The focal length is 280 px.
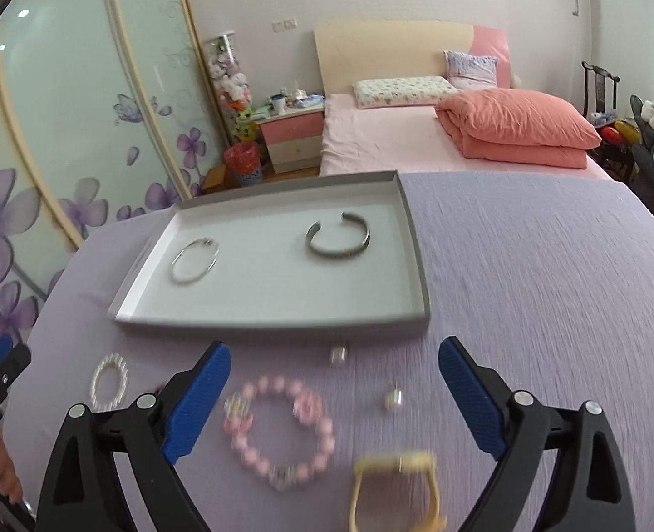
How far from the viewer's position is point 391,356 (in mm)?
200

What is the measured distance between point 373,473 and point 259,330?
0.131m

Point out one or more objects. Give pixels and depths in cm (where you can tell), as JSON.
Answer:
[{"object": "darker open cuff", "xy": [337, 241], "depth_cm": 29.4}, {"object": "thin silver bangle", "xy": [194, 260]}, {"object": "lilac-clothed counter", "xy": [540, 279], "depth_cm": 21.3}]

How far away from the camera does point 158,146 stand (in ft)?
4.196

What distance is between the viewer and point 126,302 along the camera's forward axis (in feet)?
0.888

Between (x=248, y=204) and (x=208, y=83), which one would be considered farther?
(x=208, y=83)

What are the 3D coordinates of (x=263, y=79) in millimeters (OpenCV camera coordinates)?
(-498, -1415, 1750)

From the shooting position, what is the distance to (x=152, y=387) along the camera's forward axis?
210 mm

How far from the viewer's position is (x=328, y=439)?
16.5cm

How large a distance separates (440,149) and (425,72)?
1.095 metres

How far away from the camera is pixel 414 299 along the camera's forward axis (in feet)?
0.743

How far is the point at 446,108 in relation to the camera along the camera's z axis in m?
1.138

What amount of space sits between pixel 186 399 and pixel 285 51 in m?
2.230

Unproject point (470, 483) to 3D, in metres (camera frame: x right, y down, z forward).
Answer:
(0.092, 0.141, 0.122)

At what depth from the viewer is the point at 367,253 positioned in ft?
0.902

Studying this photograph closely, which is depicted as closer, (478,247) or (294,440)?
(294,440)

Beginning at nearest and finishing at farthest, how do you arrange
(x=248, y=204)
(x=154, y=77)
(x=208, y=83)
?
(x=248, y=204) < (x=154, y=77) < (x=208, y=83)

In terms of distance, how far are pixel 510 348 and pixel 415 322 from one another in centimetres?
8.8
